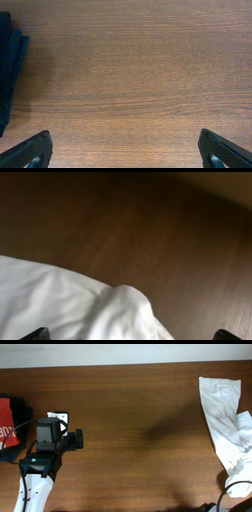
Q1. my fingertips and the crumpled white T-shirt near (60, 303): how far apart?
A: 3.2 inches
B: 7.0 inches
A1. B

